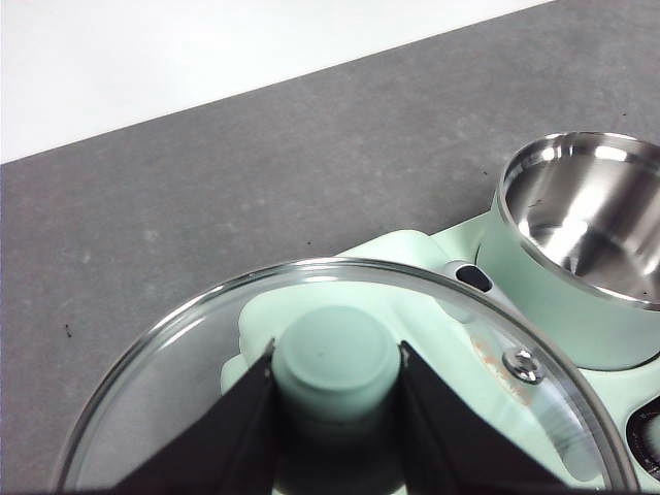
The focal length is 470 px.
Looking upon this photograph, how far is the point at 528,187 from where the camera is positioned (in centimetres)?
35.6

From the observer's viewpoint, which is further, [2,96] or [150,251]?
[2,96]

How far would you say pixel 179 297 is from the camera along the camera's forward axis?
17.32 inches

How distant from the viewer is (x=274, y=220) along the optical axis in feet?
1.642

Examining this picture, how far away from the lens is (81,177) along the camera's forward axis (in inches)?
21.47

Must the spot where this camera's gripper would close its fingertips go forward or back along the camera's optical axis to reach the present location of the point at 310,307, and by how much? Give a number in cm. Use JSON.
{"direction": "forward", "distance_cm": 5.1}

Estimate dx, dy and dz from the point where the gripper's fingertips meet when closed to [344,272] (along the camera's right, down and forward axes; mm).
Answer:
(3, -17, 54)

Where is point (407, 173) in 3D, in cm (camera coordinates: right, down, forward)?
(8.1, -8.6, 54.1)

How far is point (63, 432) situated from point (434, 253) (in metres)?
0.318

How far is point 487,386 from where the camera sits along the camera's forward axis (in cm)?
17.0

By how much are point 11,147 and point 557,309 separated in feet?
1.985

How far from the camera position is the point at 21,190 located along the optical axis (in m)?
0.533

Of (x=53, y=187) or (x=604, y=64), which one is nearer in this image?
(x=53, y=187)

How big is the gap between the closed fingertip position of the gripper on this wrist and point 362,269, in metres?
0.059

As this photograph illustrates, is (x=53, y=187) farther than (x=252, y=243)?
Yes

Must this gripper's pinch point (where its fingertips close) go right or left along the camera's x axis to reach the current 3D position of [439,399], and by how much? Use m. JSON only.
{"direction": "right", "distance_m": 0.019}

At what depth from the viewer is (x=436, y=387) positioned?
9.4 centimetres

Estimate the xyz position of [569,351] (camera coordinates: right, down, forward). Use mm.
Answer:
(160, 71, 324)

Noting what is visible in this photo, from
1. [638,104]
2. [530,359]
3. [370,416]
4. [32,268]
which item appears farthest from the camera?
[638,104]

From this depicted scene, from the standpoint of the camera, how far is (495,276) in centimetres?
34.2

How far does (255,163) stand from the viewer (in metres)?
0.559

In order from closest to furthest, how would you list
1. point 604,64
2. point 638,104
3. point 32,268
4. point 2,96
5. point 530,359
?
point 530,359 < point 32,268 < point 2,96 < point 638,104 < point 604,64

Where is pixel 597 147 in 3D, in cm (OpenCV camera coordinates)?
(19.6, -7.6, 35.5)

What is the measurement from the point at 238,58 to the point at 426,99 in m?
0.253

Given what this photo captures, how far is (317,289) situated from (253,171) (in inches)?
15.37

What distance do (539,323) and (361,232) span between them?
0.211 metres

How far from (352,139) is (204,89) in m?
0.210
